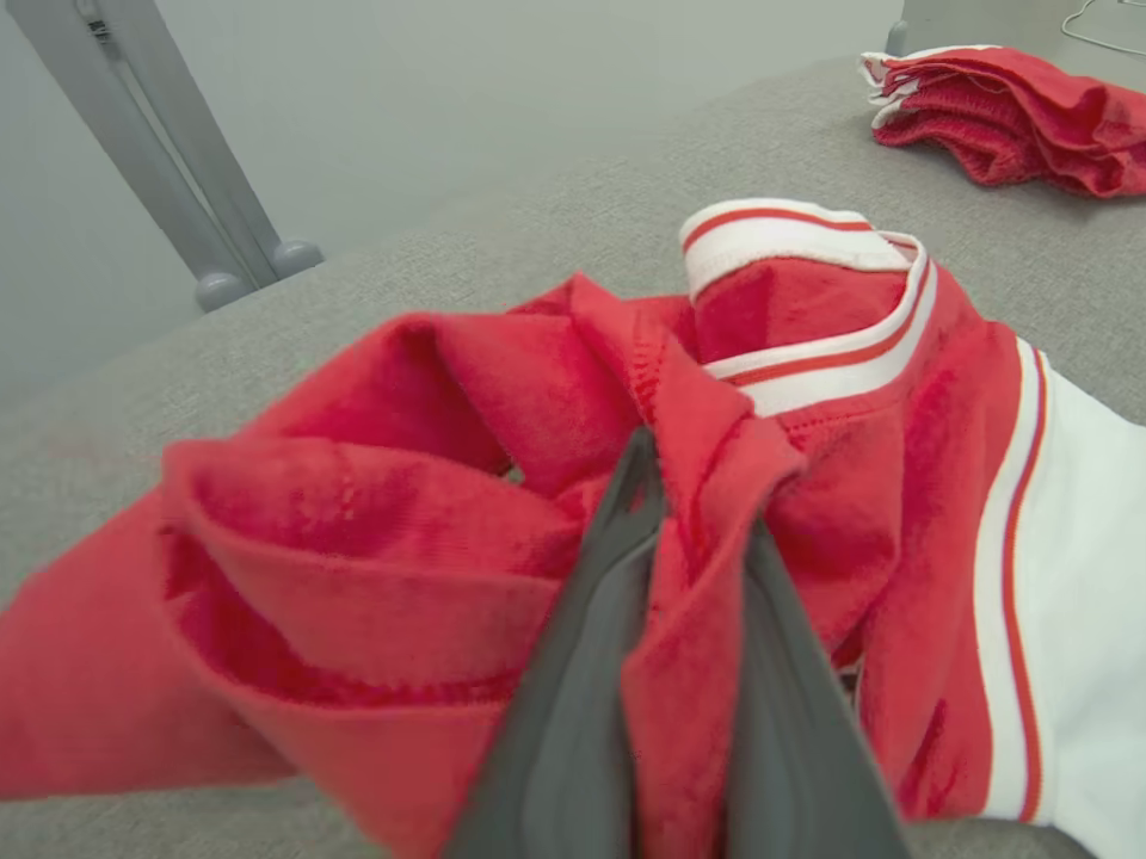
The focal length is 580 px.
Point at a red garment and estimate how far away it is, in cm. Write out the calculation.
Location: (1027, 121)
Endpoints: (1032, 178), (1045, 60)
Size in the image = sqrt((1045 - 1032)^2 + (178 - 60)^2) = 119 px
Physical size: about 5.6 cm
Depth = focal length * physical size / size in the image = 580 * 5.6 / 119 = 27.3 cm
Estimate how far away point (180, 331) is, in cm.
24.9
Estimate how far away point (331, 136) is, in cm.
49.9
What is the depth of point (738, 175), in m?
0.33
